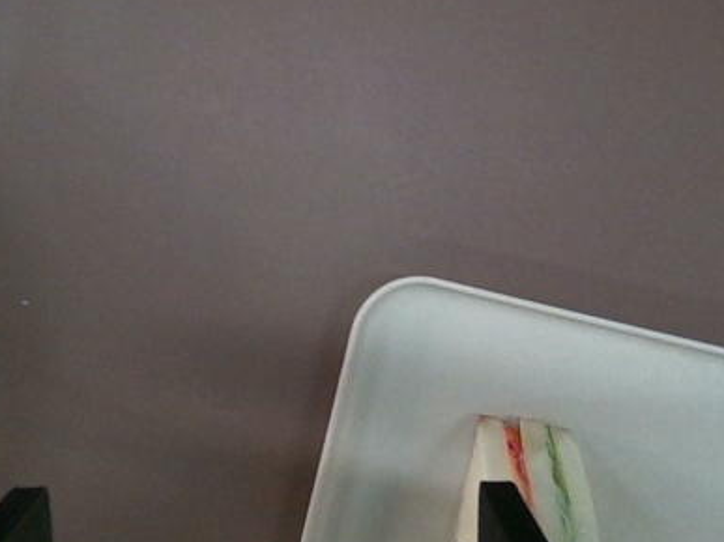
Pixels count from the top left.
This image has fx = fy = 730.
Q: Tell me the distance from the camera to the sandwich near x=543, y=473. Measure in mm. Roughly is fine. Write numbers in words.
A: three hundred forty millimetres
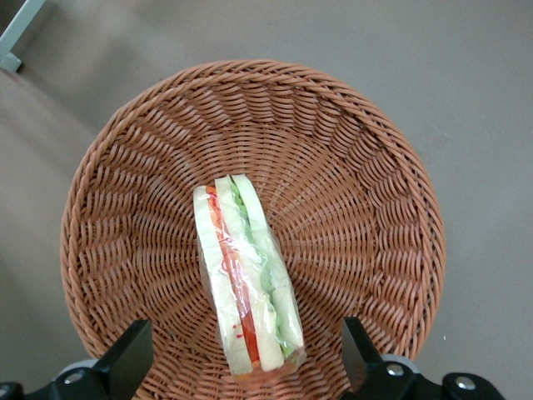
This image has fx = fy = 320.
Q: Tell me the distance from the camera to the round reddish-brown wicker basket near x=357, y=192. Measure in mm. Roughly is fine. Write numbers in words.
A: two hundred eighty-two millimetres
